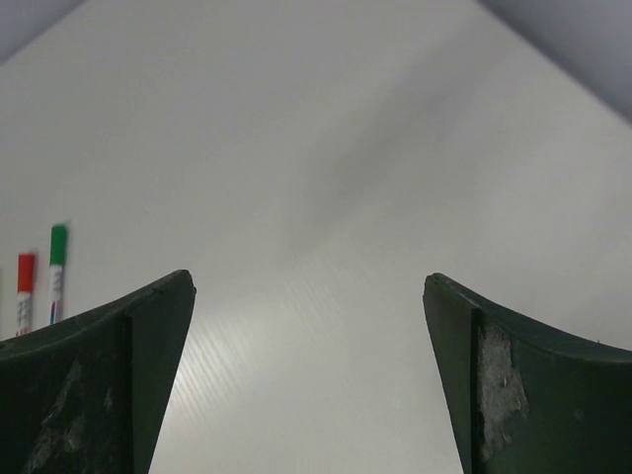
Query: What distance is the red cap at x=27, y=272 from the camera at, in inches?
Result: 14.7 inches.
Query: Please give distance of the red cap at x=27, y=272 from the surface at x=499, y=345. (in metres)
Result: 0.433 metres.
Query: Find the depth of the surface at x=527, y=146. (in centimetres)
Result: 30.6 centimetres.
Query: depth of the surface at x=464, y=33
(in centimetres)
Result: 34.7 centimetres.
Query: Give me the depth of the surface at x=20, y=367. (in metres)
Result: 0.064 metres.
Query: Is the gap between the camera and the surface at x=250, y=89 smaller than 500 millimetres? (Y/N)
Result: Y.
